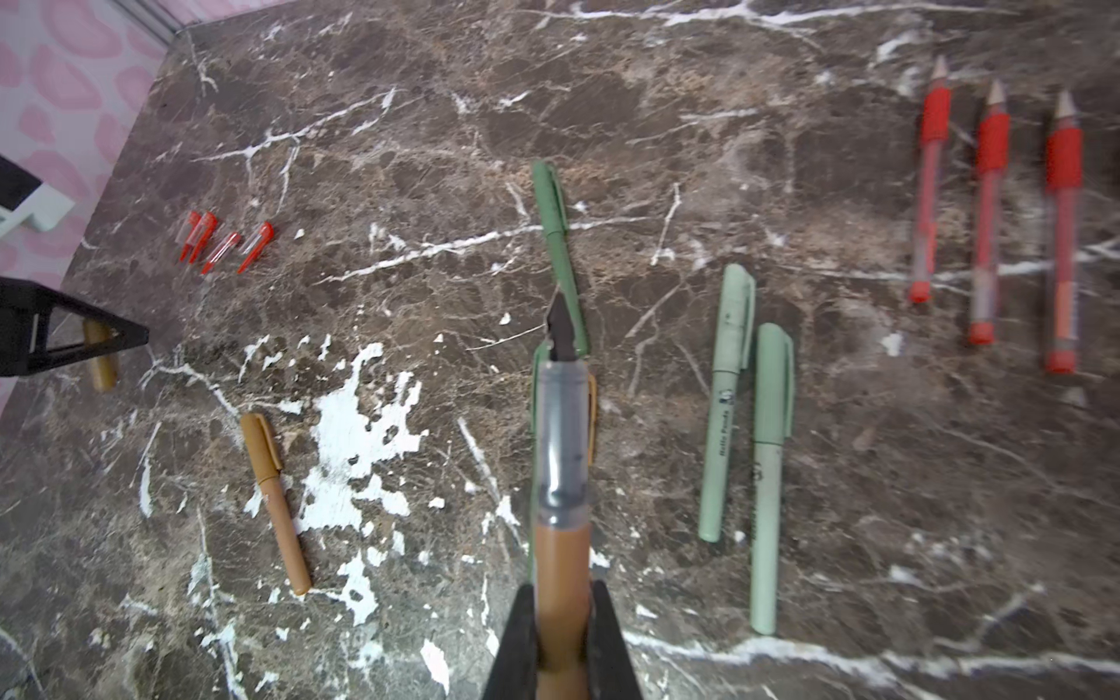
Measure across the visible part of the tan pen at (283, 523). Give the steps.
Real size: about 13.4 cm
Endpoints: (250, 413), (305, 592)
Apparent size = sqrt((305 - 250)^2 + (592 - 413)^2) = 187 px
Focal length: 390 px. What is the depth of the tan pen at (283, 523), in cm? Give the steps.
Distance from the camera = focal length * real size / apparent size = 390 * 13.4 / 187 = 27.9 cm
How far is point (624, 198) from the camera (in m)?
0.26
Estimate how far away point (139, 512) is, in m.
0.33
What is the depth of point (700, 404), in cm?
21.8
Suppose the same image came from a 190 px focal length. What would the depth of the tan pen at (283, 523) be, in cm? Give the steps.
Distance from the camera = focal length * real size / apparent size = 190 * 13.4 / 187 = 13.6 cm
